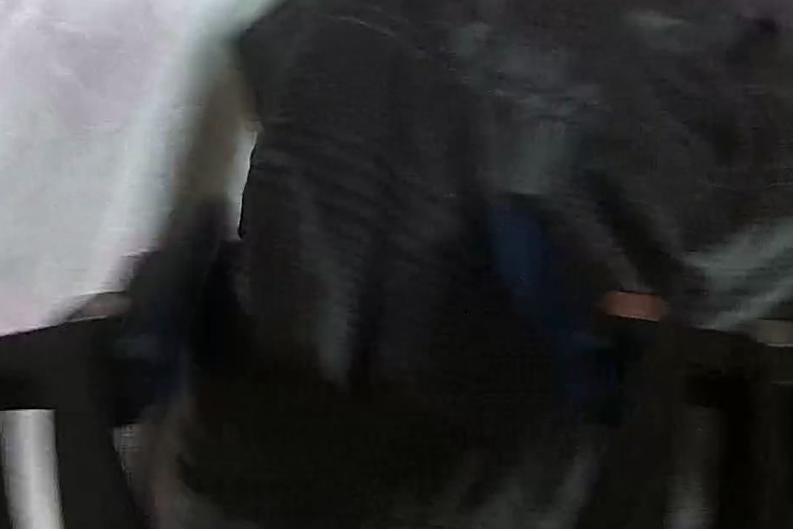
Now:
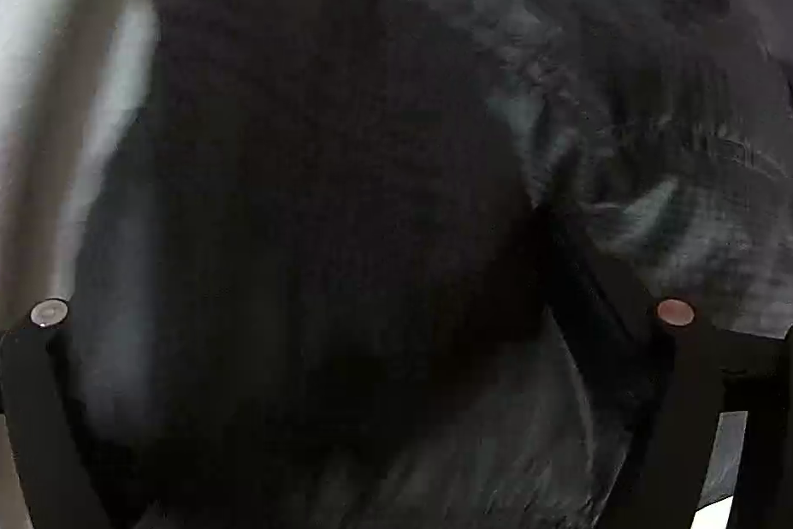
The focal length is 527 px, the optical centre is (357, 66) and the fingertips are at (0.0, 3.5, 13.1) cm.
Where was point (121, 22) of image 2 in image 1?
[237, 140]
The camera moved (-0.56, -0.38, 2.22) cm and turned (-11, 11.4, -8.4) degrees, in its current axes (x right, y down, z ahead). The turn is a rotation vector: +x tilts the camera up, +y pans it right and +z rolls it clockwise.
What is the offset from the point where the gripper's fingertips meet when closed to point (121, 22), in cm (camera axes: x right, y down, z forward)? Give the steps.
Match in image 1: (237, 140)
Lens distortion: too large to triangulate
Depth ~ 13.7 cm
Right of the camera ~ -6.6 cm
Down from the camera ~ -1.2 cm
From the fingertips = (right, down, depth) - fingertips = (-6.6, -1.2, 13.7) - (0.0, 3.5, 13.1) = (-6.6, -4.7, 0.6) cm
Between the fingers? no
